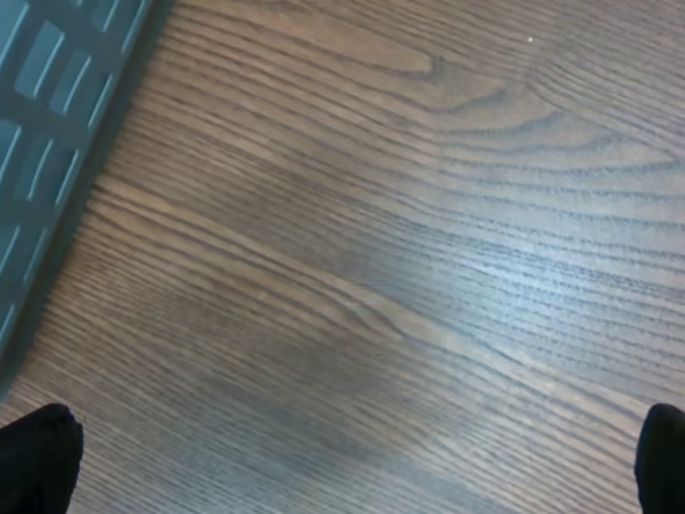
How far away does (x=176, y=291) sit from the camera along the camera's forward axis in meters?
0.27

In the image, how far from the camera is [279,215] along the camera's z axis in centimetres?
27.0

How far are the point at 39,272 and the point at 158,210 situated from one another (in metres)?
0.06

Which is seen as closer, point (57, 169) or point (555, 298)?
point (57, 169)

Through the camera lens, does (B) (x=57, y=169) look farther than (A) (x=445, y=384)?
No

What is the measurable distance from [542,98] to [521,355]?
13.0cm

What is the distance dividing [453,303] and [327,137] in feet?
0.34

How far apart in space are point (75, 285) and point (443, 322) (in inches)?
7.47

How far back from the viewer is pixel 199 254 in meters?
0.27

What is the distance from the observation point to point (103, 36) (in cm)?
20.9

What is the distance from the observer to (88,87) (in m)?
0.21

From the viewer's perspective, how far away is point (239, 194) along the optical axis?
0.890 ft

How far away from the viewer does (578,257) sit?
260 millimetres

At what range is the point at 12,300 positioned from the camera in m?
0.23

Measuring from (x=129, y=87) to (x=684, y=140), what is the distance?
277 mm

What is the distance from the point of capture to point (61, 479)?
9.1cm

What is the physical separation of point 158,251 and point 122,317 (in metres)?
0.04

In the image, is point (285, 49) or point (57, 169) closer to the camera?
point (57, 169)

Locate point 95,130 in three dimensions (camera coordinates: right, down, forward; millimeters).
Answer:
(-111, -56, 236)

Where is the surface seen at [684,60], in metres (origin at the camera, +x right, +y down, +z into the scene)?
(0.172, -0.099, 0.261)

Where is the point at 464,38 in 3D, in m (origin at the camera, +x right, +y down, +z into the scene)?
(0.062, -0.112, 0.268)
